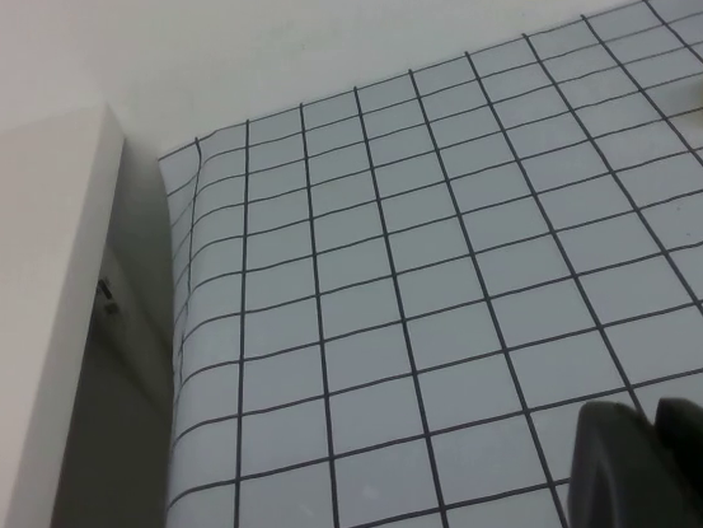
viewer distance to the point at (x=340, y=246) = 56.7 centimetres
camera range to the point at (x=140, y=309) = 87.4 centimetres
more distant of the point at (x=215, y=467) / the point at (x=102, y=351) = the point at (x=102, y=351)
